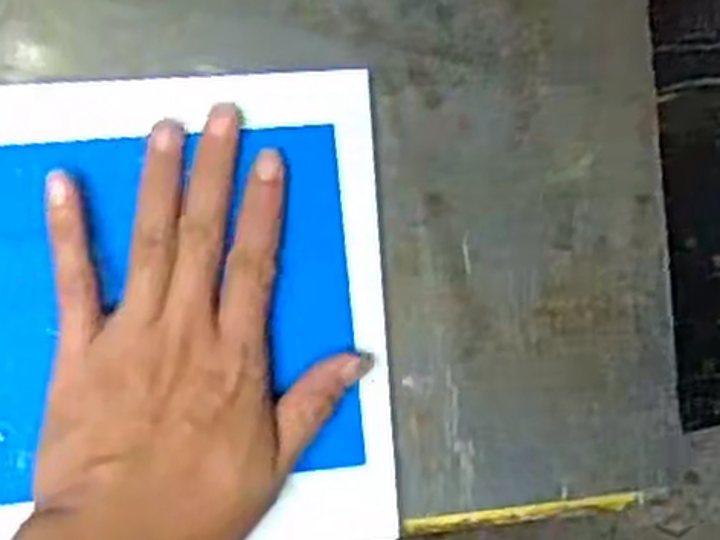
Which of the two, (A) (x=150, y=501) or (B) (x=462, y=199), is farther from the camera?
(B) (x=462, y=199)

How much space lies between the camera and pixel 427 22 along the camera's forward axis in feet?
1.62

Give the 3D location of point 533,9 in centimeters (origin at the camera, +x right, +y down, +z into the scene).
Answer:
(7.5, -11.2, 50.5)

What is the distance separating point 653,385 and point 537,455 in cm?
6.2

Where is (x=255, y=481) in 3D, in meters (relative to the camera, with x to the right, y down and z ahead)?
(-0.040, 0.081, 0.428)

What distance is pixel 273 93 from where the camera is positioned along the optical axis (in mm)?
475

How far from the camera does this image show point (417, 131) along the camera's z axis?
49.5cm

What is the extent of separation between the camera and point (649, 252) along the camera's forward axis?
20.23 inches

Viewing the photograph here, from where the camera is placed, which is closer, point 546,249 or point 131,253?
point 131,253

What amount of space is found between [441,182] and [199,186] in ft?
0.35

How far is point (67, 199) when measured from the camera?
1.447 ft

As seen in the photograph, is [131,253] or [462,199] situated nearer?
[131,253]

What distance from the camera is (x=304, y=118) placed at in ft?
1.56

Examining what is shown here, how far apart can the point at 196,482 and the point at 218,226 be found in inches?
4.25

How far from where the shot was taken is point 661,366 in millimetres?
516

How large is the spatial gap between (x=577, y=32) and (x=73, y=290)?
0.24 m

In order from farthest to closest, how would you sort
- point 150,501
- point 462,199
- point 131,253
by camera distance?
point 462,199 → point 131,253 → point 150,501

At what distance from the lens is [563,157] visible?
1.668 feet

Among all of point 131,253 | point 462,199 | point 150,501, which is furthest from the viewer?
point 462,199

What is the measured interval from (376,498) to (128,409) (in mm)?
119

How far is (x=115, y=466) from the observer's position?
1.326ft

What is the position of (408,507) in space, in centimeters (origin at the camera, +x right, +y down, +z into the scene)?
(2.1, 10.4, 48.9)

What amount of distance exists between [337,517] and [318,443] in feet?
0.11
